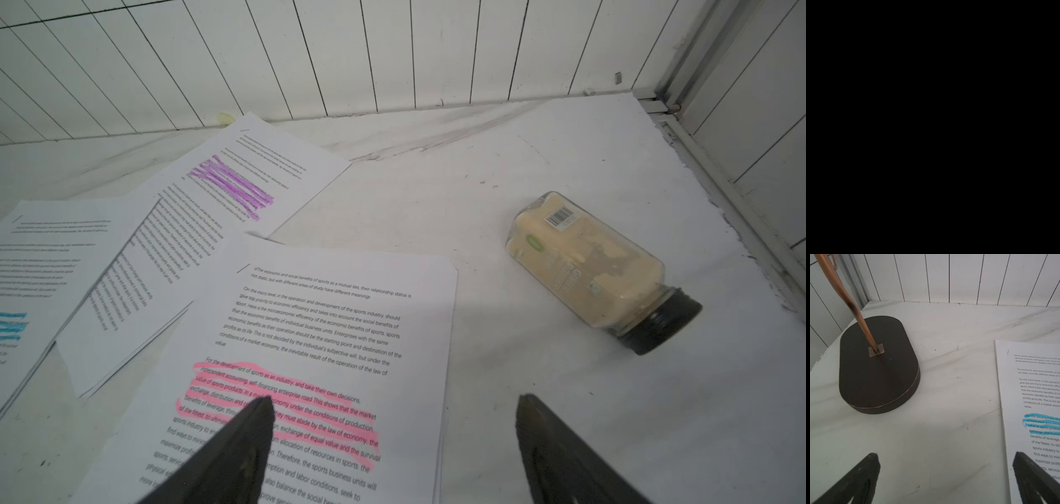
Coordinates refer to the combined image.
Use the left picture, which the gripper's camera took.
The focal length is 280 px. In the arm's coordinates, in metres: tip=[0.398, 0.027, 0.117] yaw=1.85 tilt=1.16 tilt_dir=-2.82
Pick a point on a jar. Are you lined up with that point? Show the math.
Jar: pixel (598, 266)
Spot straight below the gripper: (409, 451)
Error right in the image ≈ 0.123 m
Error up in the image ≈ 0.084 m
Image right, in the arm's axes = (cos(yaw), sin(yaw)) = (cos(1.85), sin(1.85)) = (-0.276, 0.961)
Image up, in the arm's axes = (-sin(yaw), cos(yaw)) = (-0.961, -0.276)
Move = error right × image right + error up × image up = 0.123 × (-0.276, 0.961) + 0.084 × (-0.961, -0.276) = (-0.115, 0.095) m
New position = tip + move = (0.398, 0.027) + (-0.115, 0.095) = (0.283, 0.122) m
Distance to move = √((-0.115)² + 0.095²) = 0.149 m
Lined up (within 0.02 m)? 0.149 ≥ 0.02, so no
